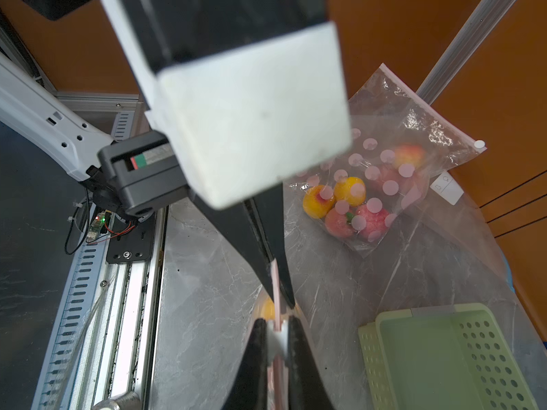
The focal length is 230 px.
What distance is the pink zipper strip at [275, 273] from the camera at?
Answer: ~12 centimeters
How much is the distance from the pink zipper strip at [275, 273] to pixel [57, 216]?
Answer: ~51 centimeters
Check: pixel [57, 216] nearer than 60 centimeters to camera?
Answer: yes
